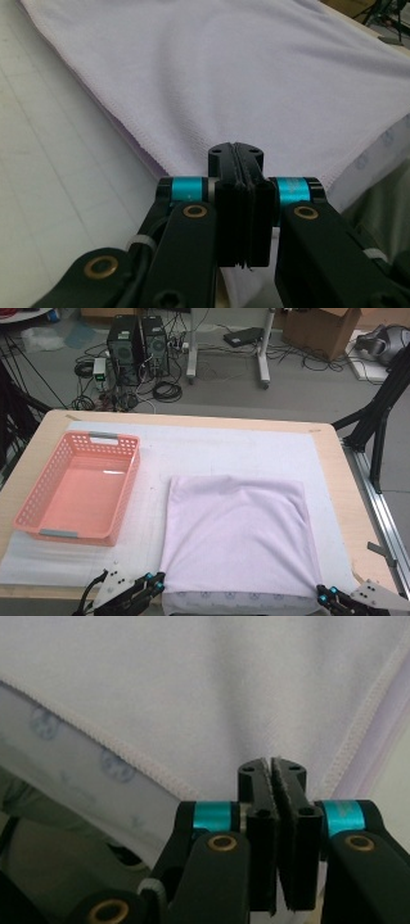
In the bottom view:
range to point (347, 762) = 12 cm
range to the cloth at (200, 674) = 16 cm
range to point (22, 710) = 17 cm
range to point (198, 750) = 13 cm
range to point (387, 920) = 5 cm
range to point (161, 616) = 19 cm
